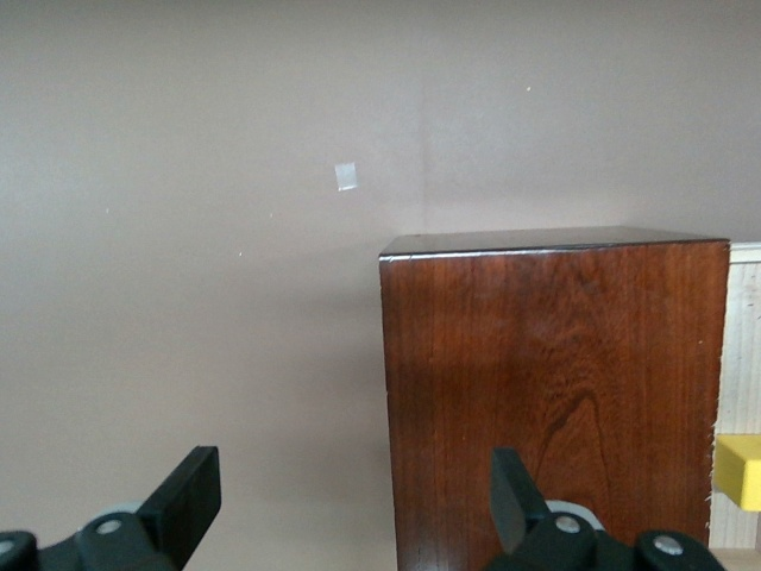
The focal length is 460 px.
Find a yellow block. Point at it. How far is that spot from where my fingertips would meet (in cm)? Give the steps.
Where the fingertips would meet: at (355, 465), depth ≈ 16.4 cm
Yellow block: at (739, 451), depth ≈ 40.2 cm
Ahead = object depth - fingertip depth = 40.2 - 16.4 = 23.8 cm
Right of the fingertips ≈ 32.2 cm
Down from the fingertips ≈ 7.9 cm
Total distance = √(ahead² + right² + down²) = √(23.8² + 32.2² + 7.9²) = 40.8 cm
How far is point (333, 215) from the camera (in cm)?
55.9
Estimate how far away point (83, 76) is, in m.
0.559
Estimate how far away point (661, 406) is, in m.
0.355
